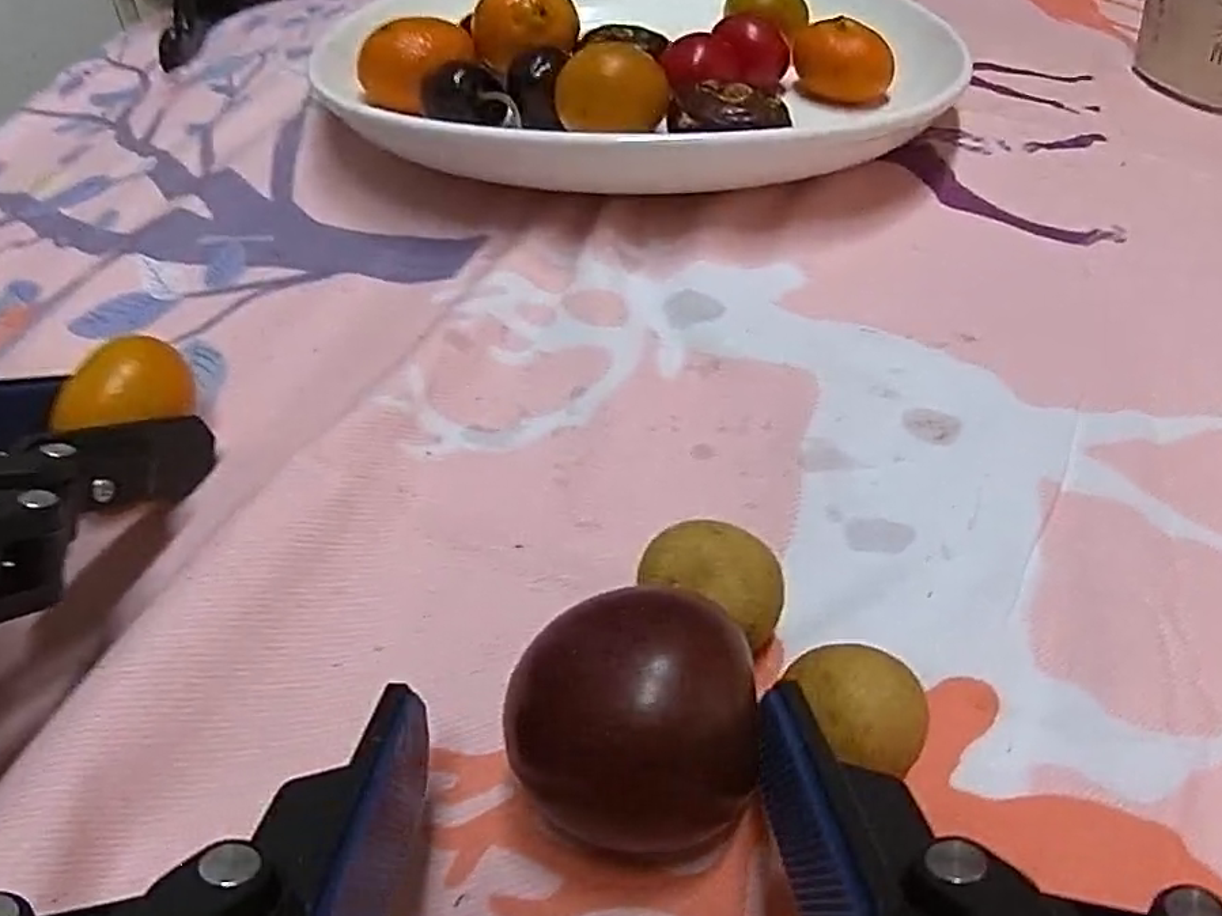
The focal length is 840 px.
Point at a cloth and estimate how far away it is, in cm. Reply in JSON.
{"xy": [1150, 286], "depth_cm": 21.3}
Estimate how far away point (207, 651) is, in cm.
15.4
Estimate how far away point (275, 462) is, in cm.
19.0
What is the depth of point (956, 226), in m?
0.237
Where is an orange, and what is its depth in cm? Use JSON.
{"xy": [124, 383], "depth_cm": 17.3}
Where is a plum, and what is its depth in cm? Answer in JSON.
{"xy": [634, 723], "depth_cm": 10.5}
